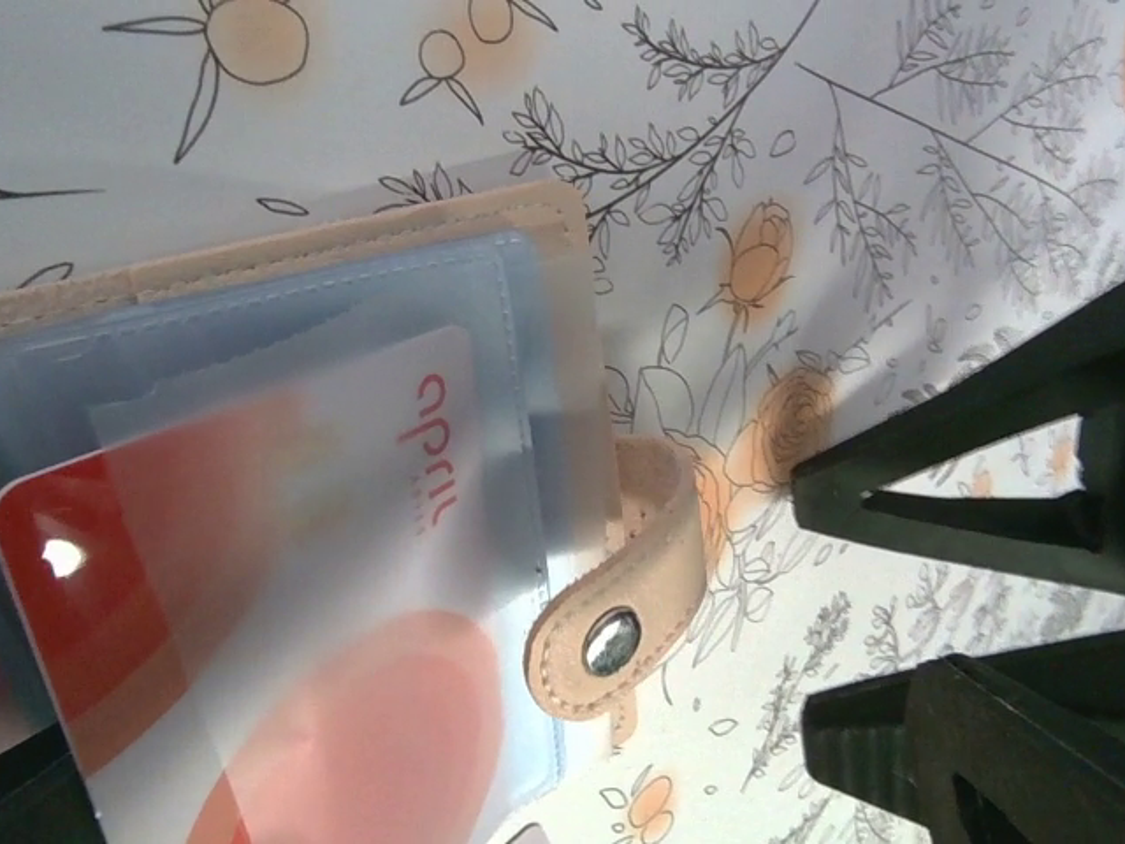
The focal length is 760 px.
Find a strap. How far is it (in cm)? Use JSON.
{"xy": [647, 584], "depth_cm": 10.5}
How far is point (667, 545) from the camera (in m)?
0.11
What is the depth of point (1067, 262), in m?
0.22
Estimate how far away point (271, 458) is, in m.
0.08
